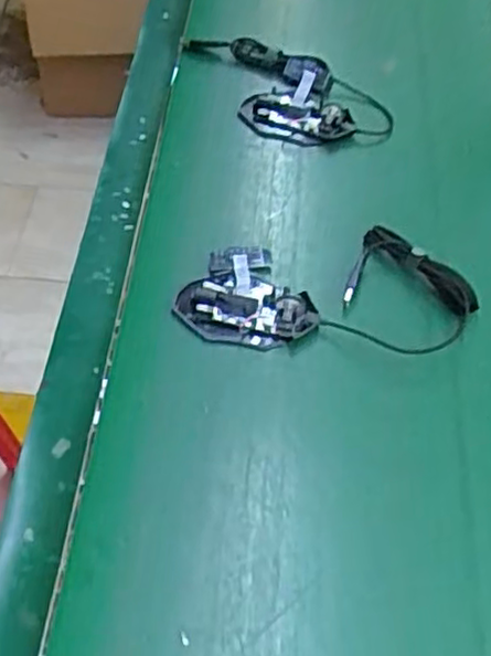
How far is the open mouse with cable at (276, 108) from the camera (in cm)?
82.6
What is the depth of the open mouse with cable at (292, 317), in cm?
64.7
